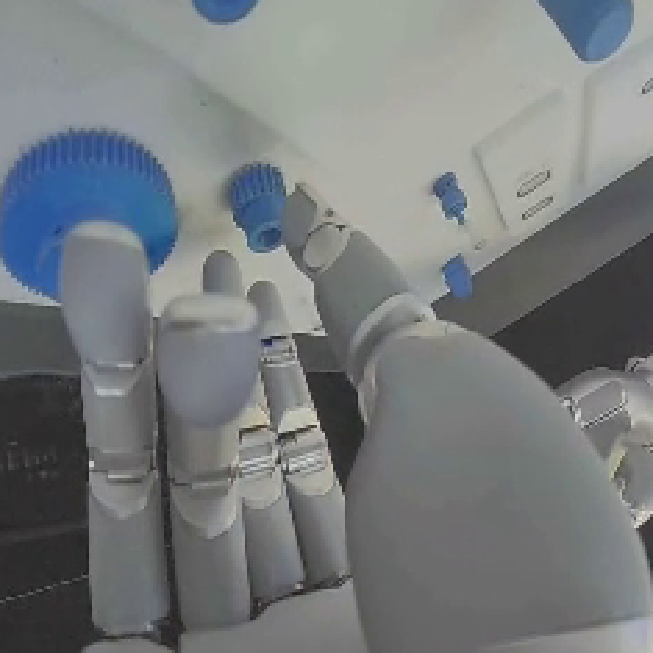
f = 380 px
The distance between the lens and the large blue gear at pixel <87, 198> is 10.1 cm.
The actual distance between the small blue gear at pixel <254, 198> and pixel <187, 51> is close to 5.2 cm.
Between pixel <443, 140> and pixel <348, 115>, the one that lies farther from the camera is pixel <443, 140>.
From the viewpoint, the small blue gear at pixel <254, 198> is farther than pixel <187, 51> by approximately 4.4 cm.
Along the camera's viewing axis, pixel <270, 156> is 14.3 cm out.
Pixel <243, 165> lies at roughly 14.1 cm from the camera.
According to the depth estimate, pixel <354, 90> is 12.8 cm from the camera.
